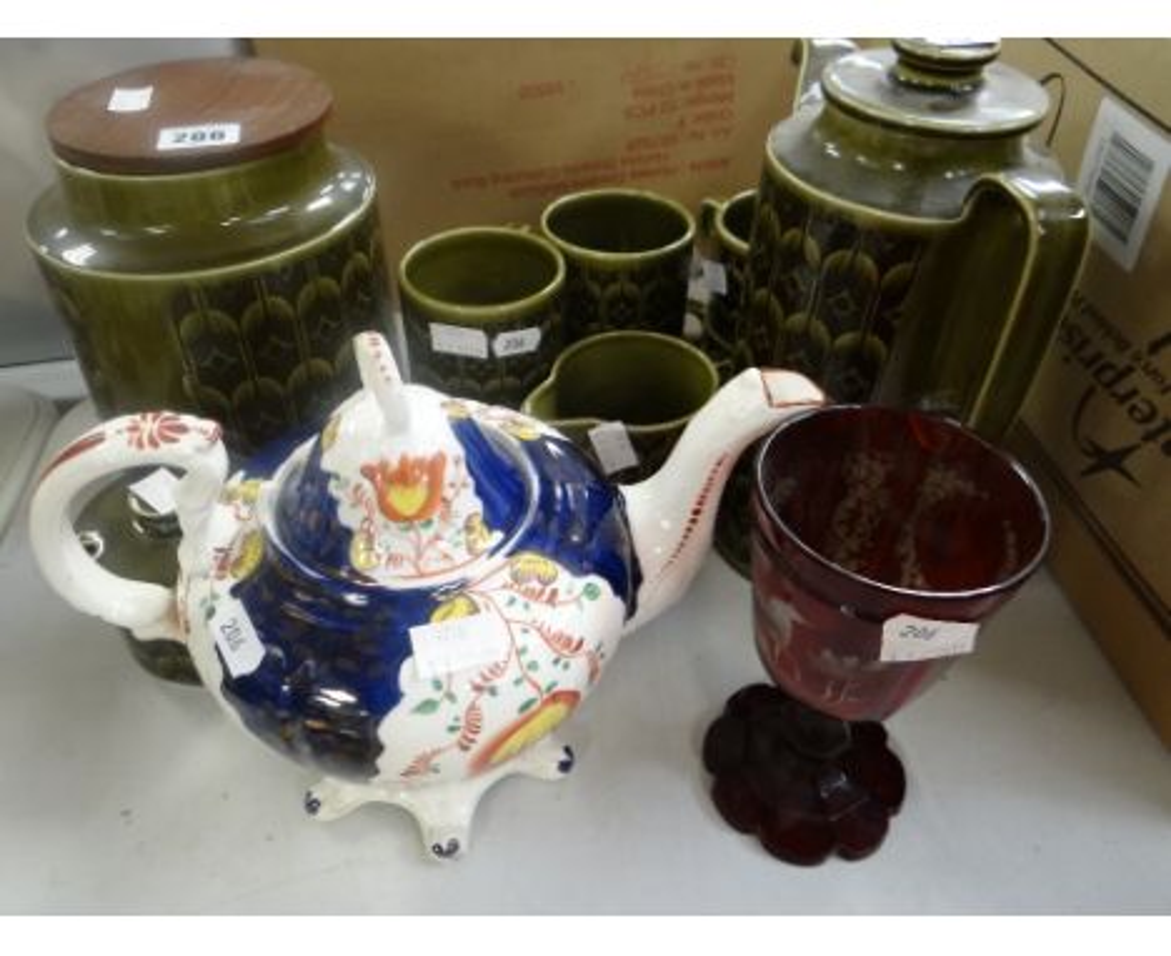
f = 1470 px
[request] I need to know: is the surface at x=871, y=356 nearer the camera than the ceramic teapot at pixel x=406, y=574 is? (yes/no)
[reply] no
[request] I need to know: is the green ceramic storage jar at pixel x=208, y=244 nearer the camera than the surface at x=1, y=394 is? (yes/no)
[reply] yes
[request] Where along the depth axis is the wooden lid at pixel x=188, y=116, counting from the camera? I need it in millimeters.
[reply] 539 mm
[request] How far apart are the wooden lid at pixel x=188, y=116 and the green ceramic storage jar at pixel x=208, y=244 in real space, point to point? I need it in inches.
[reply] 1.9 in
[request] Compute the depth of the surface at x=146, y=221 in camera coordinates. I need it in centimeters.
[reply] 53.4 cm
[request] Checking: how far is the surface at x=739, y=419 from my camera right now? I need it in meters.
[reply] 0.502 m
